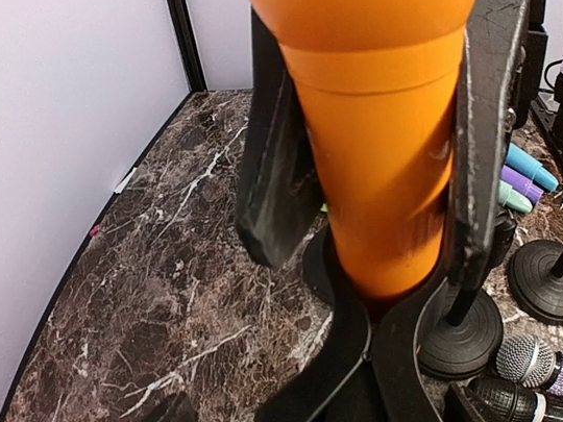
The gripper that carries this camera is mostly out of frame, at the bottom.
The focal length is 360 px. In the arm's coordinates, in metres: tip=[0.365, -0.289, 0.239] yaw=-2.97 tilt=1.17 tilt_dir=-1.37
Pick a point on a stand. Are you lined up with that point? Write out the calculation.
Stand: pixel (549, 278)
Where the gripper would land if lowered straight down: (318, 412)
Gap right in the picture ~ 0.245 m
Gap up in the picture ~ 0.156 m
Picture right, in the arm's axes = (cos(yaw), sin(yaw)) = (cos(-2.97), sin(-2.97)) = (-0.985, -0.171)
Picture up, in the arm's axes = (-sin(yaw), cos(yaw)) = (0.171, -0.985)
Move = gap right * picture right + gap up * picture up = 0.245 * (-0.985, -0.171) + 0.156 * (0.171, -0.985) = (-0.215, -0.196) m
New position = tip + move = (0.365, -0.289) + (-0.215, -0.196) = (0.150, -0.485) m
Distance to move = sqrt((-0.215)**2 + (-0.196)**2) = 0.291 m
Lined up (within 0.02 m)? 0.291 >= 0.02, so no
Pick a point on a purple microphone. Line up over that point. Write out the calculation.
Purple microphone: pixel (529, 363)
Where the gripper would land if lowered straight down: (318, 412)
Gap right in the picture ~ 0.170 m
Gap up in the picture ~ 0.060 m
Picture right, in the arm's axes = (cos(yaw), sin(yaw)) = (cos(-2.97), sin(-2.97)) = (-0.985, -0.171)
Picture up, in the arm's axes = (-sin(yaw), cos(yaw)) = (0.171, -0.985)
Move = gap right * picture right + gap up * picture up = 0.170 * (-0.985, -0.171) + 0.060 * (0.171, -0.985) = (-0.157, -0.088) m
New position = tip + move = (0.365, -0.289) + (-0.157, -0.088) = (0.208, -0.377) m
Distance to move = sqrt((-0.157)**2 + (-0.088)**2) = 0.180 m
Lined up to begin with (within 0.02 m)? 0.180 >= 0.02, so no
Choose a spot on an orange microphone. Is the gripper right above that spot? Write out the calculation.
Orange microphone: pixel (371, 42)
Where the gripper would land if lowered straight down: (318, 412)
Gap right in the picture ~ 0.016 m
Gap up in the picture ~ 0.027 m
Picture right, in the arm's axes = (cos(yaw), sin(yaw)) = (cos(-2.97), sin(-2.97)) = (-0.985, -0.171)
Picture up, in the arm's axes = (-sin(yaw), cos(yaw)) = (0.171, -0.985)
Move = gap right * picture right + gap up * picture up = 0.016 * (-0.985, -0.171) + 0.027 * (0.171, -0.985) = (-0.011, -0.029) m
New position = tip + move = (0.365, -0.289) + (-0.011, -0.029) = (0.354, -0.318) m
Distance to move = sqrt((-0.011)**2 + (-0.029)**2) = 0.031 m
Lined up (within 0.02 m)? 0.031 >= 0.02, so no
